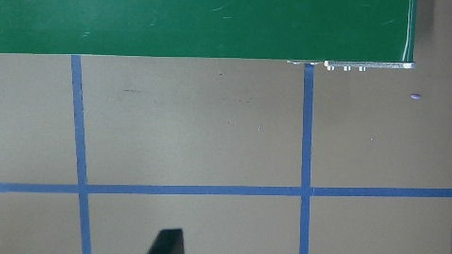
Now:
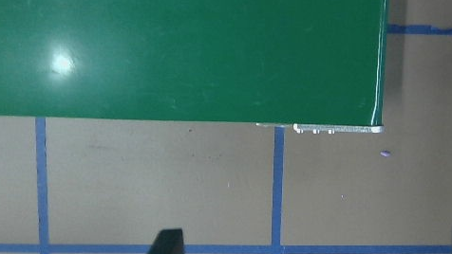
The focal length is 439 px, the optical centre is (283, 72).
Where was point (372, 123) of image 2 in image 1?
[404, 59]
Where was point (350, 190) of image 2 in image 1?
[380, 134]
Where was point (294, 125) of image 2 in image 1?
[325, 62]
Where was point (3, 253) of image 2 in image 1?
[45, 193]
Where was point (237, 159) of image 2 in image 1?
[267, 103]
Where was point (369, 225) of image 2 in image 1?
[399, 168]
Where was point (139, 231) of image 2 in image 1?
[172, 173]
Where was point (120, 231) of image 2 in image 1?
[154, 173]
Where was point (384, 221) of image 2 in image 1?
[413, 164]
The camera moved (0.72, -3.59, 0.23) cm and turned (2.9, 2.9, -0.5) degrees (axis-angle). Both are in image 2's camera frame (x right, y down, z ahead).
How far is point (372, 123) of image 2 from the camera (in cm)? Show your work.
Same point in image 1: (404, 59)
Lens distortion: small
With the camera's turn undone = (404, 59) rotated by (-2.9, -2.9, 0.5) degrees = (380, 82)
Parallax in y = 82 - 123 = -41 px
Pixels from centre = 82 - 72 = 10 px
Depth = (focal length · move down - pixels from centre · move ahead) / parallax = (439 · (-3.59) - 10 · 0.23) / (-41) = (-1576.01 - 2.3) / (-41) = -1578.31 / (-41) = 38.5 cm
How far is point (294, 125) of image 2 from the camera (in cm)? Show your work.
Same point in image 1: (325, 62)
Lens distortion: small
With the camera's turn undone = (325, 62) rotated by (-2.9, -2.9, 0.5) degrees = (303, 84)
Parallax in y = 84 - 125 = -41 px
Pixels from centre = 84 - 72 = 12 px
Depth = (focal length · move down - pixels from centre · move ahead) / parallax = (439 · (-3.59) - 12 · 0.23) / (-41) = (-1576.01 - 2.76) / (-41) = -1578.77 / (-41) = 38.5 cm
